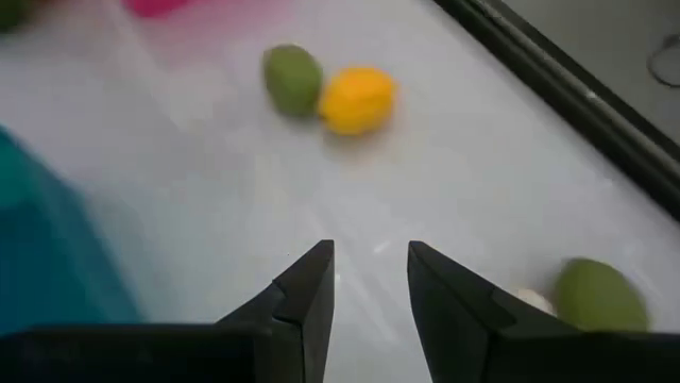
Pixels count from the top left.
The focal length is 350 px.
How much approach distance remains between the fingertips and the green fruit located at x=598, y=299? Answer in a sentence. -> Only counting the approach direction, the green fruit located at x=598, y=299 is forward of the fingertip plane by 3.1 inches.
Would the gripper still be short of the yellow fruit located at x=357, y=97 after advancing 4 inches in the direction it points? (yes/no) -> yes
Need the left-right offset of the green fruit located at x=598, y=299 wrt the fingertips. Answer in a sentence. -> With respect to the gripper tips, the lateral displacement of the green fruit located at x=598, y=299 is 5.8 inches to the right.
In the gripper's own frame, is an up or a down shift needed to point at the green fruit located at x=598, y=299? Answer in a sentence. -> To aim directly at the green fruit located at x=598, y=299, the end effector must shift, in its own frame, down.
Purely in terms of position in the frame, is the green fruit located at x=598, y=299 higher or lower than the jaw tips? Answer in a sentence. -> The green fruit located at x=598, y=299 is lower in the frame.
